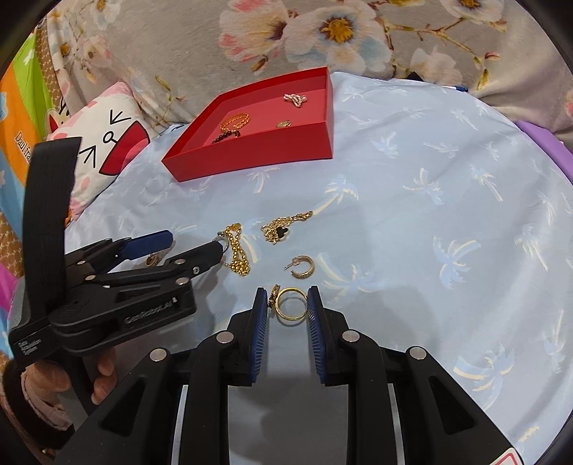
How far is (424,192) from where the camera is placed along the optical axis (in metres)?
0.172

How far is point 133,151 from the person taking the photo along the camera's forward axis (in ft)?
1.595

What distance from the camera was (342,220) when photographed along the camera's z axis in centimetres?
17.7

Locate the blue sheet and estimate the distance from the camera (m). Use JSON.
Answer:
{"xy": [429, 214], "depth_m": 0.156}

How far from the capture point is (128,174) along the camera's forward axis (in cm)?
45.7

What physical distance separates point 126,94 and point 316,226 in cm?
77.5

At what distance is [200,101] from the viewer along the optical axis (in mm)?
498

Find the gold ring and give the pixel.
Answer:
(292,302)

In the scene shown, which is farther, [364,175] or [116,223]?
[116,223]

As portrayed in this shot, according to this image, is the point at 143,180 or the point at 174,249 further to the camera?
the point at 143,180

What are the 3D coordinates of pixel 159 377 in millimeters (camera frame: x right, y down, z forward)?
(-42, 45, 54)

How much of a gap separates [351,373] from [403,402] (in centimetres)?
2.4

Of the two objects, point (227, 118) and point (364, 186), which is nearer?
point (364, 186)

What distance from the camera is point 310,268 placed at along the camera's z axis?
0.153m

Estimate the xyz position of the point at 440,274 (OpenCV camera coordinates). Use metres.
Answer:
(0.103, 0.023, 0.123)

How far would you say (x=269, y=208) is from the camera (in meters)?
0.209

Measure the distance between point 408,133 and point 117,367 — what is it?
415mm

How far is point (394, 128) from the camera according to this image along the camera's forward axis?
24.5 centimetres

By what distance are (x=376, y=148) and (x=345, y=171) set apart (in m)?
0.059
